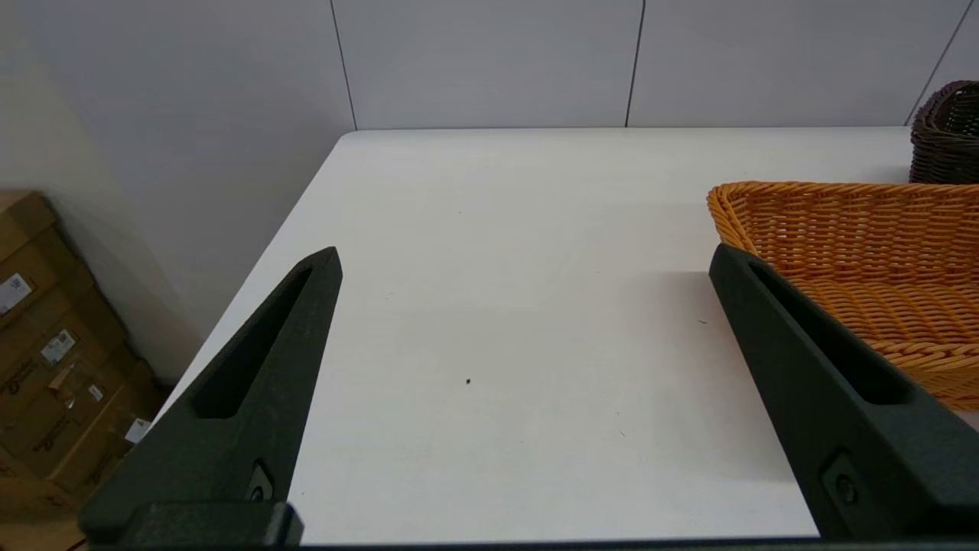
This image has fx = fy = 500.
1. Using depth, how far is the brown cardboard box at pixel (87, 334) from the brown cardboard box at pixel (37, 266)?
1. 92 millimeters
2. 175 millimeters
2
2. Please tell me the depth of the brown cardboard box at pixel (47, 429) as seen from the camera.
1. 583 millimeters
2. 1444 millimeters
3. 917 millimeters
3
